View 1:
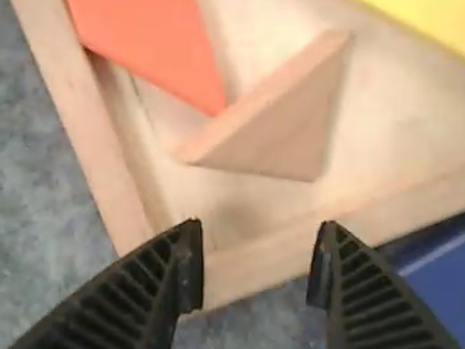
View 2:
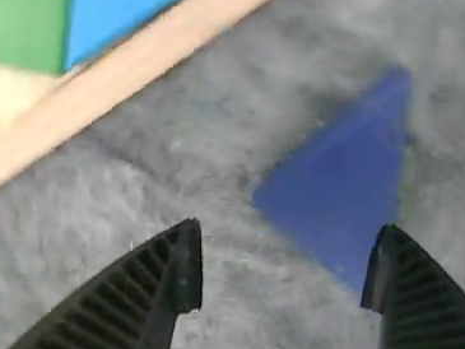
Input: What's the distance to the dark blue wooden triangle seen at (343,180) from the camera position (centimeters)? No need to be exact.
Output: 14 centimeters
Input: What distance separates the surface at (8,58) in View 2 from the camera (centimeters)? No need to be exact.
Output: 13 centimeters
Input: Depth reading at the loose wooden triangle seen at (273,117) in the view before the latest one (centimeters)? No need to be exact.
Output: 13 centimeters
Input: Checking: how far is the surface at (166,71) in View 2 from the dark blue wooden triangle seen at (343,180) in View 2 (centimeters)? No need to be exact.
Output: 5 centimeters
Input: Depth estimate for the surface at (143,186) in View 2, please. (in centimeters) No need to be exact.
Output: 15 centimeters
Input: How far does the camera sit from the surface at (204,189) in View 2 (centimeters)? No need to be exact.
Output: 15 centimeters
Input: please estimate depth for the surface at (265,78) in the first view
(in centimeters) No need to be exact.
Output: 13 centimeters
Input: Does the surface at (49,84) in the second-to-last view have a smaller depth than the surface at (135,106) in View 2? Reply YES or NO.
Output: YES
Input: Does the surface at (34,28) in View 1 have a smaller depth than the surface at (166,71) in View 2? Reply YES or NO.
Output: YES
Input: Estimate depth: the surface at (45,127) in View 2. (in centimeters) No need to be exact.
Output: 14 centimeters
